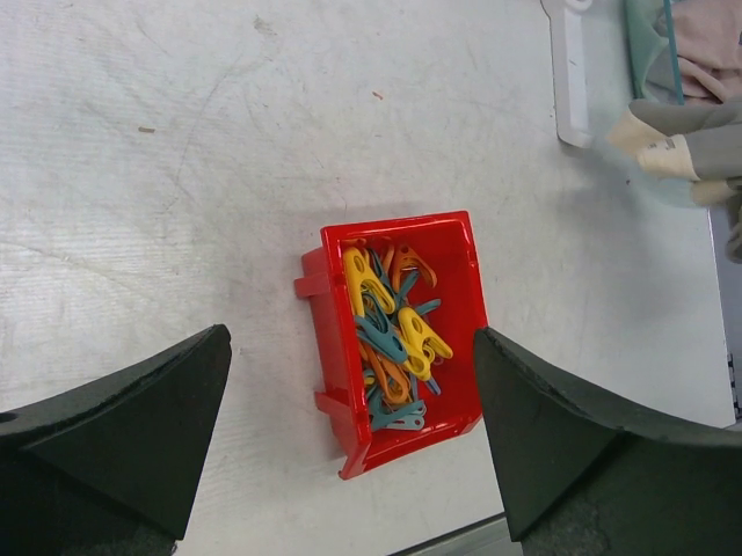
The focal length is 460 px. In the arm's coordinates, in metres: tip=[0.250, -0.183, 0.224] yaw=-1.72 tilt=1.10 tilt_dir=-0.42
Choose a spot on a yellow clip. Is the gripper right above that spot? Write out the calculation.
Yellow clip: pixel (362, 278)
Spot straight below the gripper: (232, 342)
Gap right in the image ≈ 0.081 m
Gap up in the image ≈ 0.047 m
Image right, in the arm's axes = (cos(yaw), sin(yaw)) = (cos(-1.72), sin(-1.72)) = (-0.149, -0.989)
Image up, in the arm's axes = (-sin(yaw), cos(yaw)) = (0.989, -0.149)
Move = gap right × image right + gap up × image up = 0.081 × (-0.149, -0.989) + 0.047 × (0.989, -0.149) = (0.034, -0.087) m
New position = tip + move = (0.250, -0.183) + (0.034, -0.087) = (0.284, -0.270) m
Length of the move = √(0.034² + (-0.087)²) = 0.093 m
Lined up (within 0.02 m)? 0.093 ≥ 0.02, so no
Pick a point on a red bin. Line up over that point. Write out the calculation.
Red bin: pixel (442, 238)
Spot straight below the gripper: (232, 342)
Gap right in the image ≈ 0.141 m
Gap up in the image ≈ 0.081 m
Image right, in the arm's axes = (cos(yaw), sin(yaw)) = (cos(-1.72), sin(-1.72)) = (-0.149, -0.989)
Image up, in the arm's axes = (-sin(yaw), cos(yaw)) = (0.989, -0.149)
Move = gap right × image right + gap up × image up = 0.141 × (-0.149, -0.989) + 0.081 × (0.989, -0.149) = (0.059, -0.152) m
New position = tip + move = (0.250, -0.183) + (0.059, -0.152) = (0.309, -0.335) m
Length of the move = √(0.059² + (-0.152)²) = 0.163 m
Lined up to begin with (within 0.02 m)? 0.163 ≥ 0.02, so no
